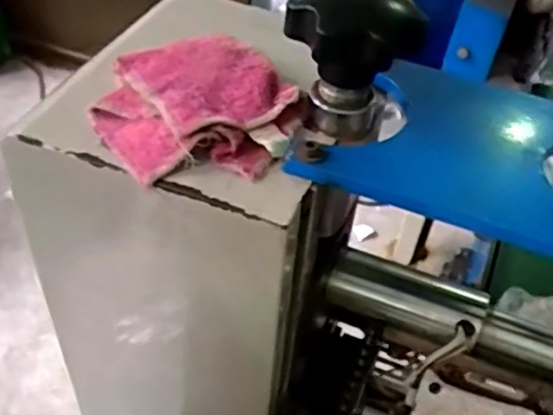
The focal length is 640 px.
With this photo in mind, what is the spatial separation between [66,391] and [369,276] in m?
1.204

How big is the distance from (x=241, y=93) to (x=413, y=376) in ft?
0.799

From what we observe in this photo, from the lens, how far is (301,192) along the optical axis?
1.160 ft

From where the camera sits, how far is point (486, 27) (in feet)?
3.579

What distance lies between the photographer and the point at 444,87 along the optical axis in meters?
0.434

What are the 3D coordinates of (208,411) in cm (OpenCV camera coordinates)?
(-5.3, 16.2, 50.2)

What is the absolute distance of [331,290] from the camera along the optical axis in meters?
0.481

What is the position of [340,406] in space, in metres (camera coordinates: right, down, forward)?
(0.057, 0.176, 0.556)

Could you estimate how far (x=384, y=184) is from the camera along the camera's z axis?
0.352m

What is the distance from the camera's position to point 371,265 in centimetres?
48.2

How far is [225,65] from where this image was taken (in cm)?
39.8

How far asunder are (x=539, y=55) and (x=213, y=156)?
80.1 centimetres

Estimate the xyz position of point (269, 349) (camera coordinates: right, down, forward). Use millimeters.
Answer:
(-4, 93, 412)

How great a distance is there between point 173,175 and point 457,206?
155 mm

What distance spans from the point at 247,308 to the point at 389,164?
0.393ft

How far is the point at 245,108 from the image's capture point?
1.237ft

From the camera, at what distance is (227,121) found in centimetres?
36.3

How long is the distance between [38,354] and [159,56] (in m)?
1.362
